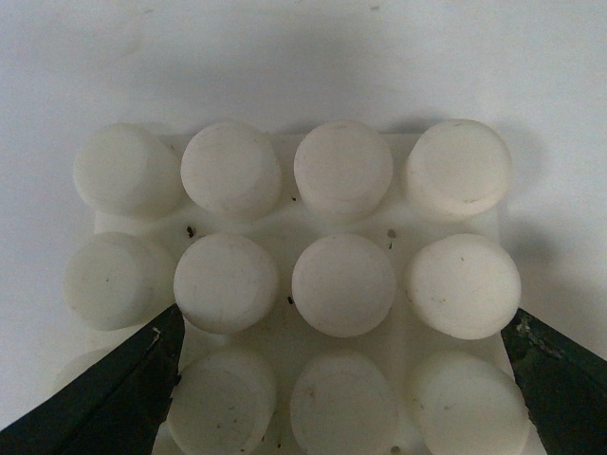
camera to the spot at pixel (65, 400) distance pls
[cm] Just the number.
6.5

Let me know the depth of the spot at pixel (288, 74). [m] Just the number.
0.126

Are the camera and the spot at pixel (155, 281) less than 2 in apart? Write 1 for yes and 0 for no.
0

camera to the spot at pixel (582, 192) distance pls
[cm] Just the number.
11.2

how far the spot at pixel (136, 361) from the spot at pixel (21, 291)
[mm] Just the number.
76

